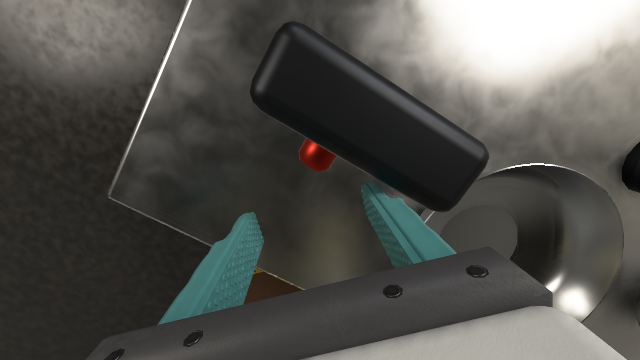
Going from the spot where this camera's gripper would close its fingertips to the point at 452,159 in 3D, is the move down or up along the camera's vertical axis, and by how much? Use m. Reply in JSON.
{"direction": "up", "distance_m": 0.035}

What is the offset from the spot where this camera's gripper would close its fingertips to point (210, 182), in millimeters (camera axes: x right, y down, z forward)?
(-168, -20, 236)

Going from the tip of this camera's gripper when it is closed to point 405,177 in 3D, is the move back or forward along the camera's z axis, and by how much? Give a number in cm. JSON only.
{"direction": "back", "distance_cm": 3.7}

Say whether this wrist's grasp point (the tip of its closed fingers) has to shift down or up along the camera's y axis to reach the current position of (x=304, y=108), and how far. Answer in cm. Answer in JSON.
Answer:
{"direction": "up", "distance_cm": 6.0}

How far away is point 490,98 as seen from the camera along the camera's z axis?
1.318 ft

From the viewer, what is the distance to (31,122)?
1.213m

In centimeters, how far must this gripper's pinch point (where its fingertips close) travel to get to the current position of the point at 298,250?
29.3

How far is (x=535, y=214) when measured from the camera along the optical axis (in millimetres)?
437

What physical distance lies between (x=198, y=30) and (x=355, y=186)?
318 millimetres

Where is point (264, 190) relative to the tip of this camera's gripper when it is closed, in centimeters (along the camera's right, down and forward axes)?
(-8.4, -0.7, 24.3)

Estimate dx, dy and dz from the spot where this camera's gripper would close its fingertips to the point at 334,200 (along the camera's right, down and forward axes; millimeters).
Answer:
(30, 10, 252)

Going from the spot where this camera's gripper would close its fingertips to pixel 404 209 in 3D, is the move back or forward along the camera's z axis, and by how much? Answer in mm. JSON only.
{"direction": "back", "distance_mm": 56}

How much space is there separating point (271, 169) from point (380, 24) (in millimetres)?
261

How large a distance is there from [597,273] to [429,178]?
470mm

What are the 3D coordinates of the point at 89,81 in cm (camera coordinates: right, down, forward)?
(-102.5, -43.8, 117.6)

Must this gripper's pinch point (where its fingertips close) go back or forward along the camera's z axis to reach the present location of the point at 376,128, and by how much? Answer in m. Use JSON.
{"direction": "back", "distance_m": 0.045}

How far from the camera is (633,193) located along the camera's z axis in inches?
17.88

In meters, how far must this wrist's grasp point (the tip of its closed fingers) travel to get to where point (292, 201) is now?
0.253

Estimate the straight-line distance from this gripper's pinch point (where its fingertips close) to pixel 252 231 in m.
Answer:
0.042

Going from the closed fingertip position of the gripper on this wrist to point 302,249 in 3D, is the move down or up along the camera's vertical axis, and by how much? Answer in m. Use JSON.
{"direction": "down", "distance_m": 0.097}
